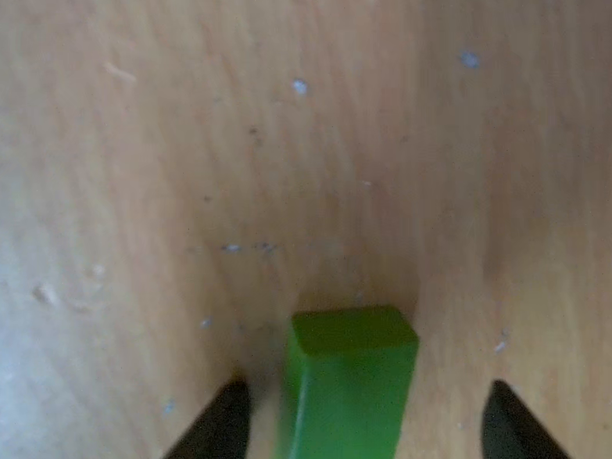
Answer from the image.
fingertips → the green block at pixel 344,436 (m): 0.009
